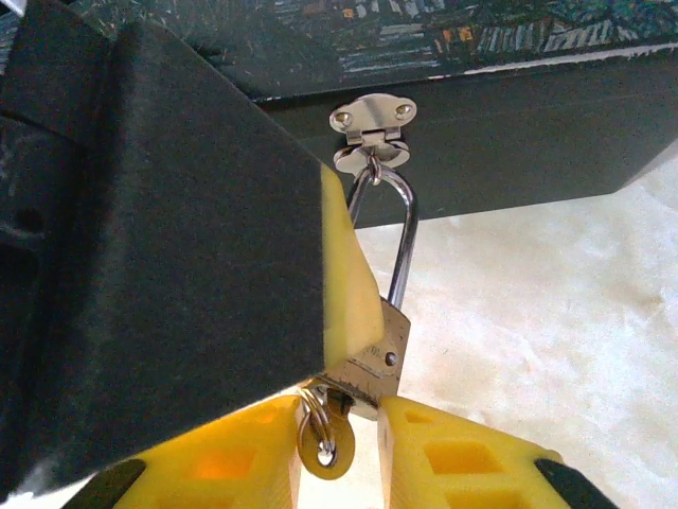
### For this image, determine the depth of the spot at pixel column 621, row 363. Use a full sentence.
From the viewpoint of this photo, the spot at pixel column 621, row 363 is 158 millimeters away.

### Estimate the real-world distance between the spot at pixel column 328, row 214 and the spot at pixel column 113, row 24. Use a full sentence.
The distance of the spot at pixel column 328, row 214 from the spot at pixel column 113, row 24 is about 91 millimeters.

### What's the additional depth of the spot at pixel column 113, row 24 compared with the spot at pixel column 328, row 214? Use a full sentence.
From the viewpoint, the spot at pixel column 113, row 24 is farther than the spot at pixel column 328, row 214 by approximately 42 millimeters.

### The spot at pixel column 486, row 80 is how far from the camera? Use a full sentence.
The depth of the spot at pixel column 486, row 80 is 103 millimeters.

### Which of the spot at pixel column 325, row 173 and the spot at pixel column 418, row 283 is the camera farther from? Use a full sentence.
Given the spot at pixel column 325, row 173 and the spot at pixel column 418, row 283, the farther one from the lens is the spot at pixel column 418, row 283.

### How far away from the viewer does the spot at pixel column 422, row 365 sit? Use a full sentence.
The spot at pixel column 422, row 365 appears at a camera distance of 161 millimeters.

